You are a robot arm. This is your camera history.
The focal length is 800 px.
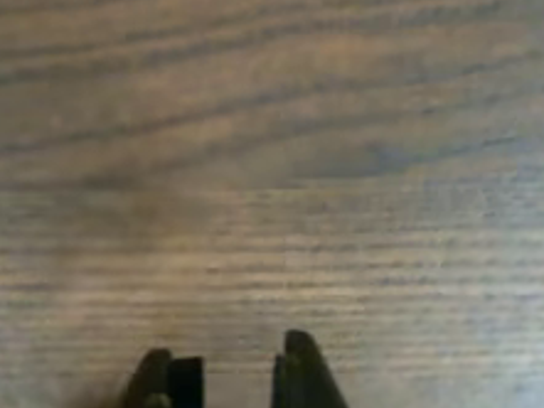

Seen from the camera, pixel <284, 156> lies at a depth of twelve centimetres.
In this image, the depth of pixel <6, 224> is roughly twelve centimetres.
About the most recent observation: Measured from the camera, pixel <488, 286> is twelve centimetres away.
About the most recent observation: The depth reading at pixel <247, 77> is eleven centimetres.
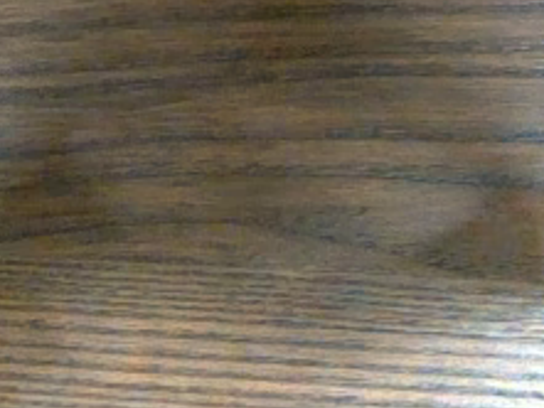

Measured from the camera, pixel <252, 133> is eleven centimetres away.
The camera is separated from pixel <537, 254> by twelve centimetres.
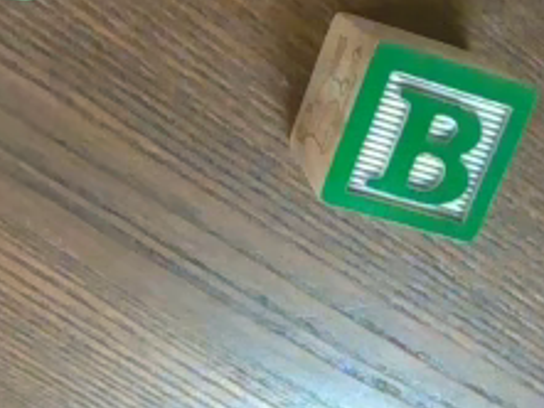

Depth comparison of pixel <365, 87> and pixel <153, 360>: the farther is pixel <153, 360>.
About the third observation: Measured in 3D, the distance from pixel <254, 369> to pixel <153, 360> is two centimetres.
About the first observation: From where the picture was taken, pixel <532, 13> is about eleven centimetres away.
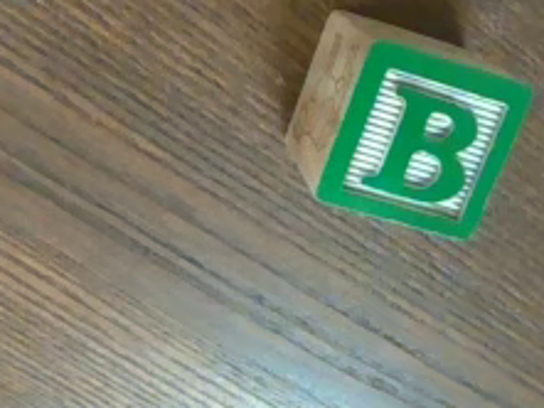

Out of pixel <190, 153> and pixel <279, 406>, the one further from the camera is pixel <279, 406>.
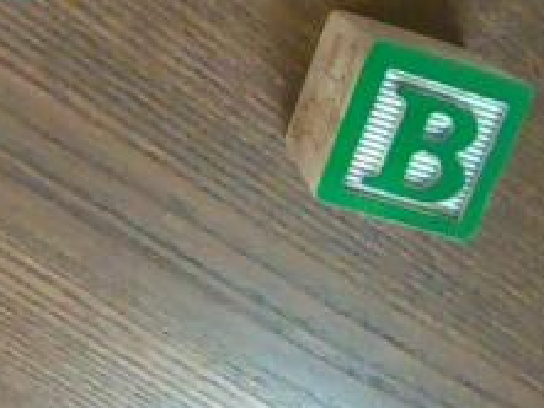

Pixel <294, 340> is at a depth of eighteen centimetres.
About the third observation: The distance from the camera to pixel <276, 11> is sixteen centimetres.
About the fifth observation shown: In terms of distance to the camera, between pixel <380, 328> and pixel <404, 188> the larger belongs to pixel <380, 328>.
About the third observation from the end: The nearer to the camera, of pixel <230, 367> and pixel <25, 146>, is pixel <25, 146>.
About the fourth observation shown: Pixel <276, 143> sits seventeen centimetres from the camera.
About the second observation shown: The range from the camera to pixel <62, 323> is twelve centimetres.
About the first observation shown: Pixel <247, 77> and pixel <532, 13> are four centimetres apart.
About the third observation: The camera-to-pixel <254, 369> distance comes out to nineteen centimetres.
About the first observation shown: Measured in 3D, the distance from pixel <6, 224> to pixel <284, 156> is four centimetres.
